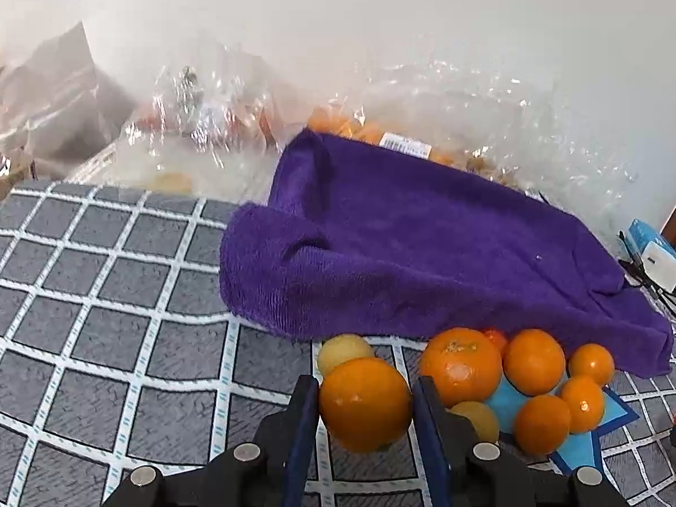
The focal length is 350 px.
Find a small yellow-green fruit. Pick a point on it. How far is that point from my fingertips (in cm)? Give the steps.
Where the fingertips would meet: pixel (364, 387), depth ≈ 13.1 cm
Small yellow-green fruit: pixel (343, 348), depth ≈ 15.1 cm
Forward = object depth − fingertip depth = 15.1 − 13.1 = 2.0 cm
Right of the fingertips ≈ -0.9 cm
Down from the fingertips ≈ -1.2 cm
Straight-line distance = √(forward² + right² + down²) = √(2.0² + (-0.9)² + (-1.2)²) = 2.5 cm
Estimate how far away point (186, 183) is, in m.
0.243
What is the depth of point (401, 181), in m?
0.327
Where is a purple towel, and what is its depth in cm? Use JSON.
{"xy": [427, 254], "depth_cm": 25.4}
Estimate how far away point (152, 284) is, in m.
0.165
